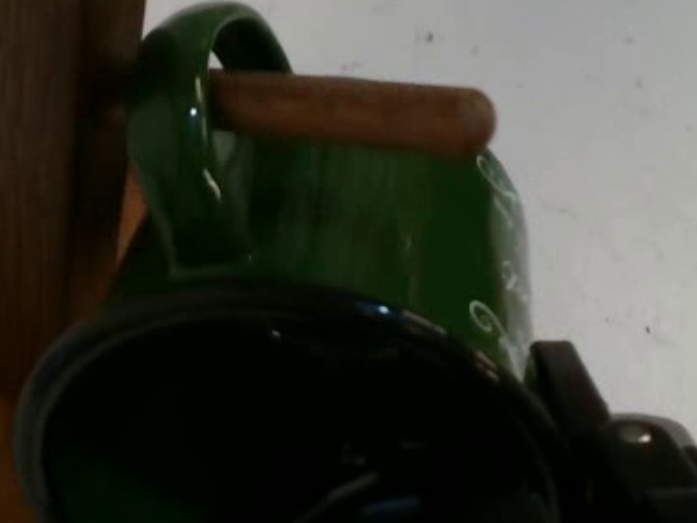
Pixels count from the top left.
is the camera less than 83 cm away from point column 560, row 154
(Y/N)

Y

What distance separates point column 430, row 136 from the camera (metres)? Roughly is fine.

About 0.14 m from the camera.

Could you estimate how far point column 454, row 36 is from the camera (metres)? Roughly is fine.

Point column 454, row 36 sits about 0.39 m away.

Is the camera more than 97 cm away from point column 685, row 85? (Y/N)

N

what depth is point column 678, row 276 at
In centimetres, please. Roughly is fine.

Approximately 36 cm.

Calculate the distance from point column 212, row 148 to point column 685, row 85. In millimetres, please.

My estimate is 291 mm.

